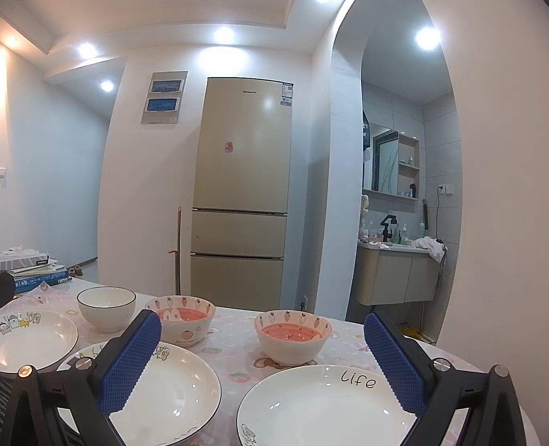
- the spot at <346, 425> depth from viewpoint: 19.5 cm
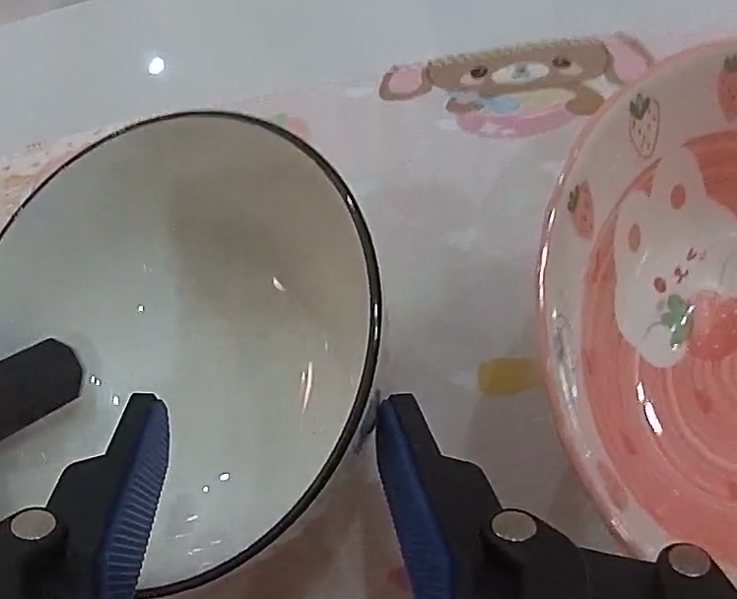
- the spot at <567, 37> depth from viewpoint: 19.5 cm
